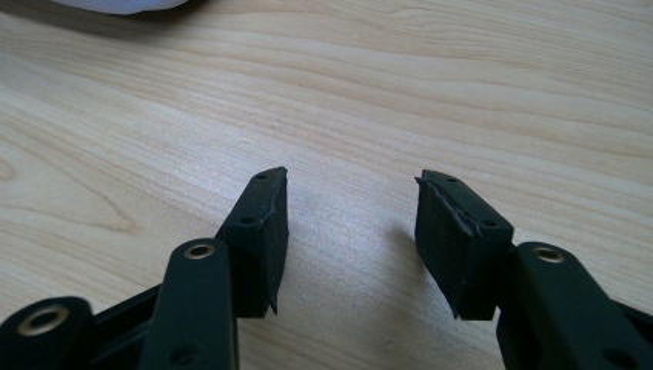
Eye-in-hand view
1. Give me the direct distance from point 436,85 to point 120,22. Report lengths in m. Use a full sentence.
The distance of point 436,85 from point 120,22 is about 0.151 m.
2. Depth reading at point 436,85? Report lengths in m. Use a full sentence.
Seen from the camera, point 436,85 lies at a depth of 0.150 m.
3. Less than 0.3 m between the lens and point 445,90? Return a boolean.
True
